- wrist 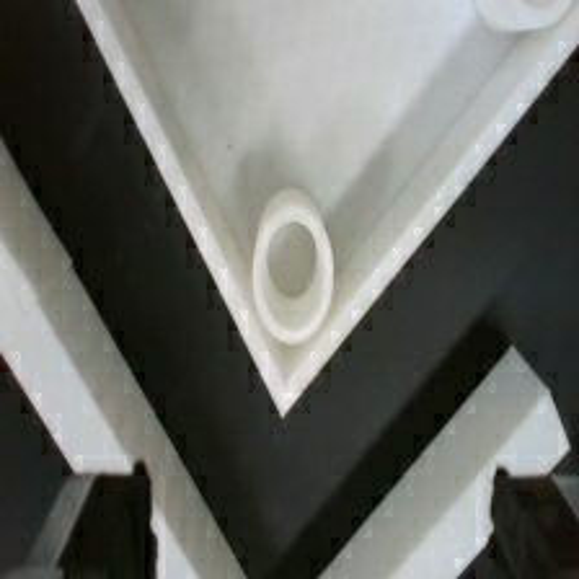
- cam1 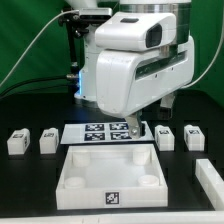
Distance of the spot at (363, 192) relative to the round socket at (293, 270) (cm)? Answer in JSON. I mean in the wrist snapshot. {"answer_cm": 3.9}
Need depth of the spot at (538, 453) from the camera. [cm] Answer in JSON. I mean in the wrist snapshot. {"answer_cm": 18.8}
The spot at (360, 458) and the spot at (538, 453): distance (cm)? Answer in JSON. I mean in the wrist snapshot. {"answer_cm": 8.3}
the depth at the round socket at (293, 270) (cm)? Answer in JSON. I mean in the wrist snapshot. {"answer_cm": 19.3}
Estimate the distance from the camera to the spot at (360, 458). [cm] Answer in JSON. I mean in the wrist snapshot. {"answer_cm": 21.6}
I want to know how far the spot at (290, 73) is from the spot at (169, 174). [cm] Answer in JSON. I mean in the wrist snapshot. {"answer_cm": 5.9}
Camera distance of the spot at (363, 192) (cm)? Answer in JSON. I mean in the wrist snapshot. {"answer_cm": 19.3}
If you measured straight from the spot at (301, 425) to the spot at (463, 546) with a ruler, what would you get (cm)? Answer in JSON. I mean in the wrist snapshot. {"answer_cm": 8.3}
